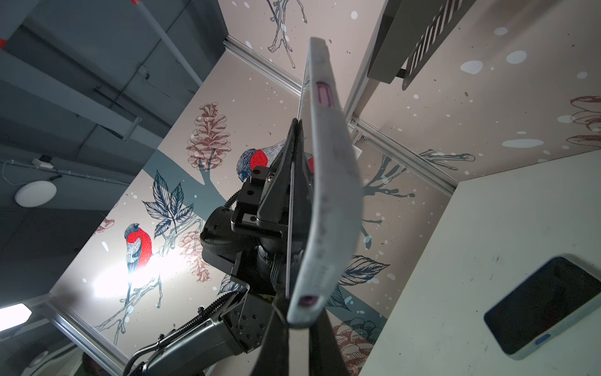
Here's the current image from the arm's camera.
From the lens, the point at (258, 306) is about 9.7 in away.
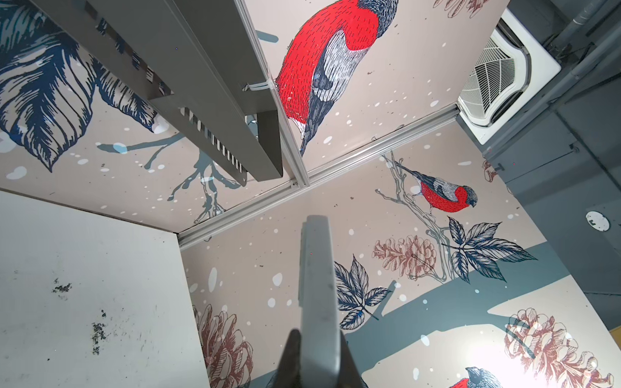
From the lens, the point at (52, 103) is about 13.1 in away.
